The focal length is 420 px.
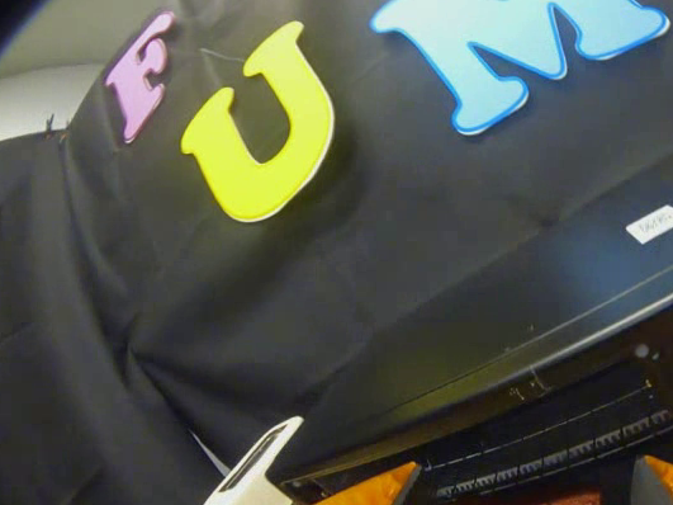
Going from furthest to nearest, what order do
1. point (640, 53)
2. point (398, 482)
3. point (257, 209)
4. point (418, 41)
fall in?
1. point (257, 209)
2. point (418, 41)
3. point (640, 53)
4. point (398, 482)

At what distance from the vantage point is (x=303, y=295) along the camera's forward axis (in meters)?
0.658

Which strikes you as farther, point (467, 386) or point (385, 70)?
point (385, 70)

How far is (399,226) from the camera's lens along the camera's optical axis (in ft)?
1.819

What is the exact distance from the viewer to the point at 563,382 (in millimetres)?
119

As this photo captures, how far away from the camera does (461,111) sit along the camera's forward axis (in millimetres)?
477

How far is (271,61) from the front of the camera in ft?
1.941

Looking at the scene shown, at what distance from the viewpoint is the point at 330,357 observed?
67.9 centimetres

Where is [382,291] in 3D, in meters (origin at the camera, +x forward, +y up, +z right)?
(0.594, -0.064, 0.067)

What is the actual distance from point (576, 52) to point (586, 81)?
0.160 ft

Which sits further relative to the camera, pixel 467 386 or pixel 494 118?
pixel 494 118

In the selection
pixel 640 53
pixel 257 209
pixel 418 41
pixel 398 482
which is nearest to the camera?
pixel 398 482

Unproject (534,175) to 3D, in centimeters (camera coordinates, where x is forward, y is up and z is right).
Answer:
(45.2, 11.3, 23.4)

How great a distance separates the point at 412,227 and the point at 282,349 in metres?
0.352

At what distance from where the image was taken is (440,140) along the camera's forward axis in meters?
0.501

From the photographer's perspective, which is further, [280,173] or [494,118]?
[280,173]

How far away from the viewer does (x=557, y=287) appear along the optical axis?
18.1 centimetres

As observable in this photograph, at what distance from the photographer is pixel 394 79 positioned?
0.509m

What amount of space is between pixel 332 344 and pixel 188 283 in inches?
13.11

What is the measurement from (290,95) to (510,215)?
0.381 metres

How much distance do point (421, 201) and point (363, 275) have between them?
0.500 feet

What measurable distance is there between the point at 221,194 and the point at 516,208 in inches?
18.82

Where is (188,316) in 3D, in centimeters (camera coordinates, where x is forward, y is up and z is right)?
(80.4, -13.1, -32.0)
